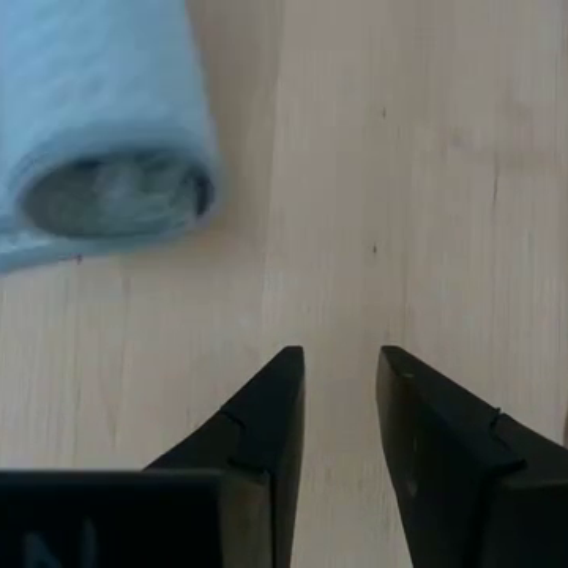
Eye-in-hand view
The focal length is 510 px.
### what's the side-to-side gap from the fingers to the towel located at (40, 134)
7.5 cm left

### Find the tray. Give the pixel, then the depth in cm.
I'd need a view that shows the tray, and this one doesn't.

